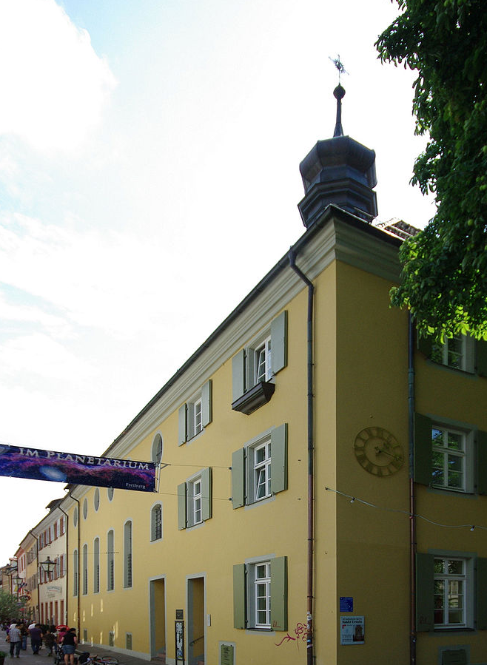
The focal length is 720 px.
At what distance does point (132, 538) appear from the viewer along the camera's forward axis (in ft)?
84.6

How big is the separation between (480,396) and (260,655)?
679cm

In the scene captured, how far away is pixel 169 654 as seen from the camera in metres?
20.7

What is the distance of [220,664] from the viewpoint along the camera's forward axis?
1613 cm

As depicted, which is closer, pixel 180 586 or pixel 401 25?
pixel 401 25

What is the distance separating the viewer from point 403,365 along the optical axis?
13.5 meters

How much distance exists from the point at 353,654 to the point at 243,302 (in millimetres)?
7595

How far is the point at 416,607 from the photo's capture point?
12.2 m

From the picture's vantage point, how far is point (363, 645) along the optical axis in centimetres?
1161

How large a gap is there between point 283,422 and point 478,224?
21.6 ft

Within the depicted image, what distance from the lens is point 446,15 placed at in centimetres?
833

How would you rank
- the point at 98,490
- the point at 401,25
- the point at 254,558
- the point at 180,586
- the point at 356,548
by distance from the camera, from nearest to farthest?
1. the point at 401,25
2. the point at 356,548
3. the point at 254,558
4. the point at 180,586
5. the point at 98,490

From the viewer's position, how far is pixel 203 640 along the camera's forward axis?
18.5 m

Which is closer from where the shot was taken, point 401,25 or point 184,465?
point 401,25

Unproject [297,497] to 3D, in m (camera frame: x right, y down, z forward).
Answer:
(1.00, 3.08, 13.42)

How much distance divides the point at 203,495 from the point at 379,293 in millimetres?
7754

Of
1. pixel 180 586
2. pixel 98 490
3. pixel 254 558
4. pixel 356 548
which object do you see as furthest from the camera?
pixel 98 490

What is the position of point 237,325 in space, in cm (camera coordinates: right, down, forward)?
(-15, -17, 1694)

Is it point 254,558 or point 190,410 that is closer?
point 254,558

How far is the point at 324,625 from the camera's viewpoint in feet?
38.7

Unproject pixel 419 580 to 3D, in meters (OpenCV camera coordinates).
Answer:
(3.03, 4.27, 12.36)

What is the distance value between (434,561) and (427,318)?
4788 mm

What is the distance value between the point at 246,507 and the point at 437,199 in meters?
8.47
